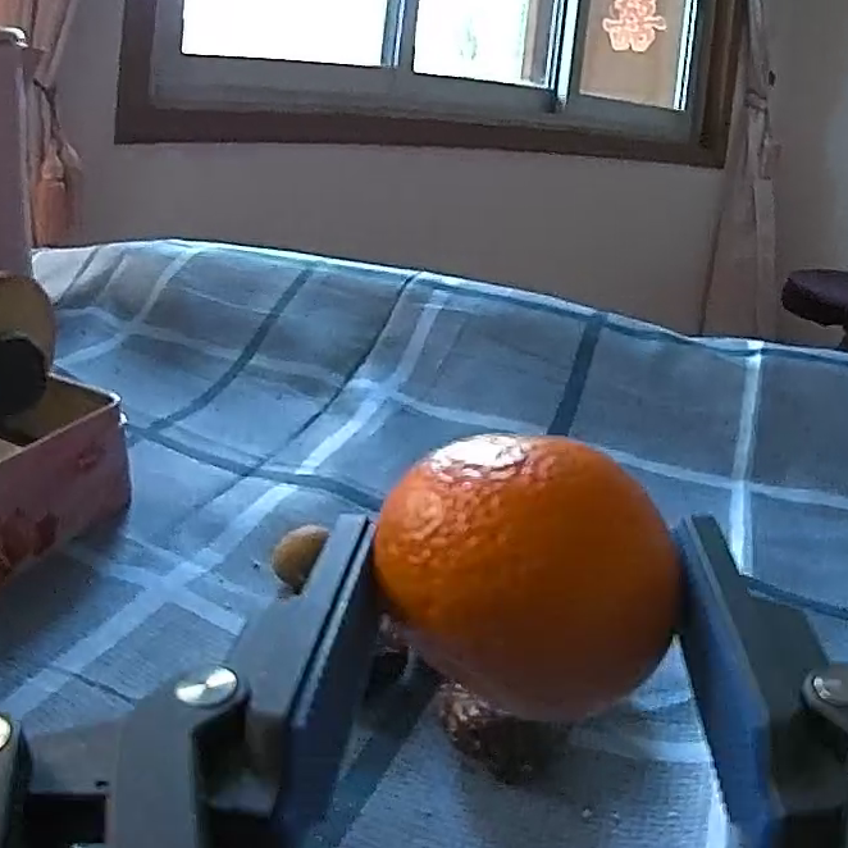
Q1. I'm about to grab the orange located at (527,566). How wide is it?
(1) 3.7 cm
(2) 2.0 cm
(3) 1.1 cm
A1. (1) 3.7 cm

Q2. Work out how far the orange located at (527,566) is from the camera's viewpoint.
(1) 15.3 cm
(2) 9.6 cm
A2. (2) 9.6 cm

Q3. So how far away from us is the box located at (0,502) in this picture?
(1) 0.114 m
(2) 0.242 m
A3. (2) 0.242 m

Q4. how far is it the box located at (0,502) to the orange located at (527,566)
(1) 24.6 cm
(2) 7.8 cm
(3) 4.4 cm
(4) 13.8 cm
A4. (1) 24.6 cm

